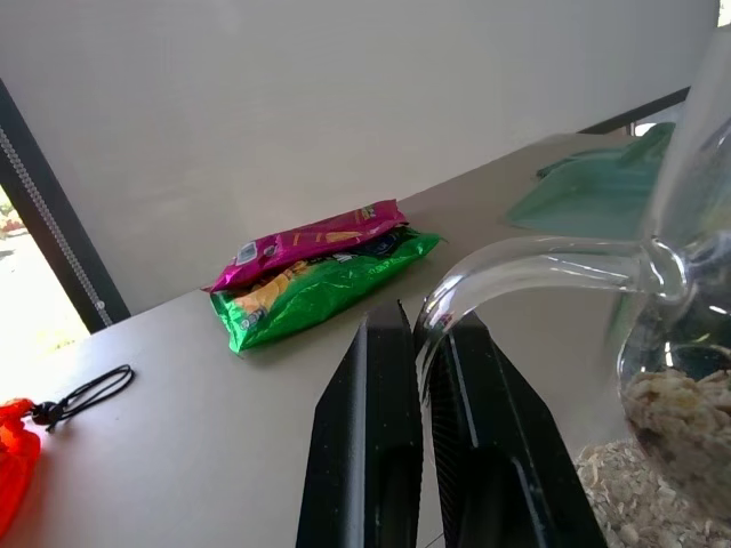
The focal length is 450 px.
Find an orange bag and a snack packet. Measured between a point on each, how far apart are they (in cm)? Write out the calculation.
Orange bag: pixel (18, 444), depth: about 27.9 cm
Snack packet: pixel (295, 299), depth: about 36.8 cm
Offset in the image plane: about 18.4 cm
Depth offset = 36.8 - 27.9 = 8.9 cm
Total distance = sqrt(offset in the image plane^2 + depth offset^2) = sqrt(18.4^2 + 8.9^2) = 20.4 cm
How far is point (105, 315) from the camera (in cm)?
61.5
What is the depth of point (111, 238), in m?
0.574
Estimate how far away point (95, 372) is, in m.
0.378
